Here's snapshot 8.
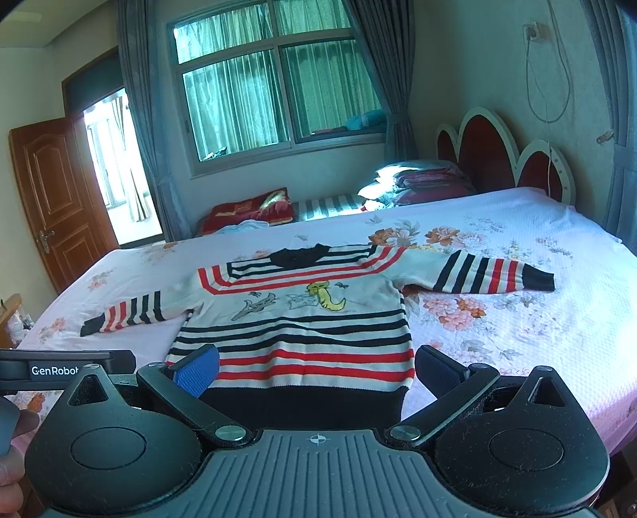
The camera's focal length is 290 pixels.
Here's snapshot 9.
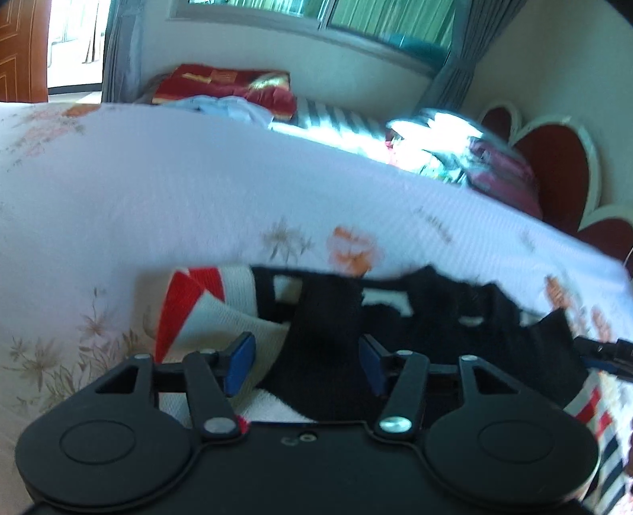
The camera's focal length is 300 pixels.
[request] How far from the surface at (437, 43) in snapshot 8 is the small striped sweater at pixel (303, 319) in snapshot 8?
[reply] 2.38m.
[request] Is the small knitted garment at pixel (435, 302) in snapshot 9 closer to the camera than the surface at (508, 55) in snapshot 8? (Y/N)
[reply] Y.
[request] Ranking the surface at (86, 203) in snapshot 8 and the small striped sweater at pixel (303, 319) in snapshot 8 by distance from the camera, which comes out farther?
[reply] The surface at (86, 203) in snapshot 8.
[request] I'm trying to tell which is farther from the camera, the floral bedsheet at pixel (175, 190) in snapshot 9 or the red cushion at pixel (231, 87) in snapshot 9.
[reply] The red cushion.
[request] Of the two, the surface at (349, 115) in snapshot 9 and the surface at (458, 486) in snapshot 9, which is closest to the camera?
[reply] The surface at (458, 486) in snapshot 9.
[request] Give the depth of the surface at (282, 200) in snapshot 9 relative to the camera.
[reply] 0.28m.
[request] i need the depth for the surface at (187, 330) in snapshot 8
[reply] 0.57m.
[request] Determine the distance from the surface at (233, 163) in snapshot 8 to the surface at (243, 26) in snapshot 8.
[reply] 1.24m.
